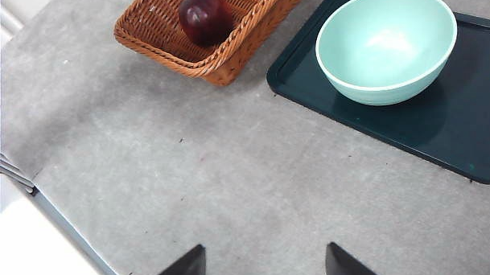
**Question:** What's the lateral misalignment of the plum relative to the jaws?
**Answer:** 0.070 m to the left

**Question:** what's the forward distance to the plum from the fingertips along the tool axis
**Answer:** approx. 0.374 m

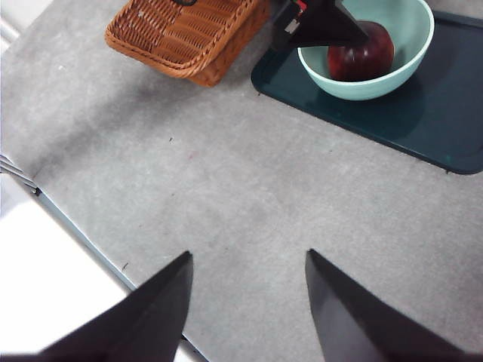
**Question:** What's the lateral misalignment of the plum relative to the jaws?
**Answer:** 0.104 m to the right

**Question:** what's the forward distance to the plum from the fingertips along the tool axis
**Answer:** approx. 0.226 m

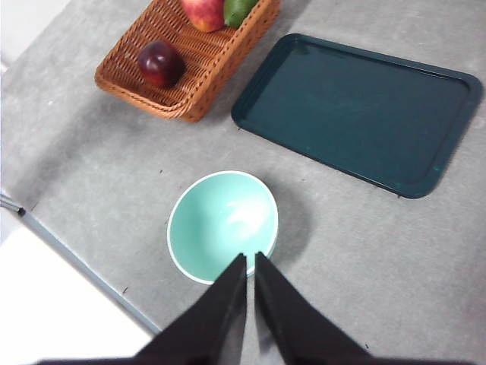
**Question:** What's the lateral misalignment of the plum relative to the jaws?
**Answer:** 0.124 m to the left

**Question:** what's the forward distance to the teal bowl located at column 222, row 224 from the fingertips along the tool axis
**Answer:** approx. 0.254 m

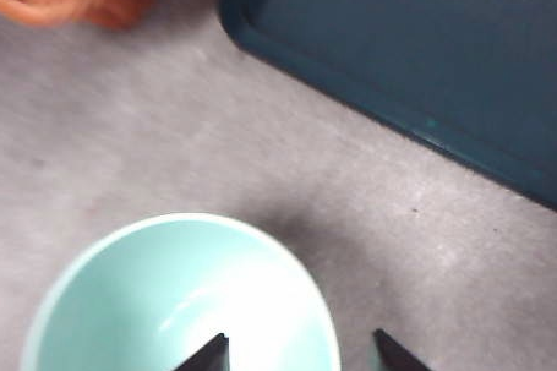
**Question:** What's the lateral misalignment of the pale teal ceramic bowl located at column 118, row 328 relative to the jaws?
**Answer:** 0.078 m to the left

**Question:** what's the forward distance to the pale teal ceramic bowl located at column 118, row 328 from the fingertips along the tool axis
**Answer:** approx. 0.102 m

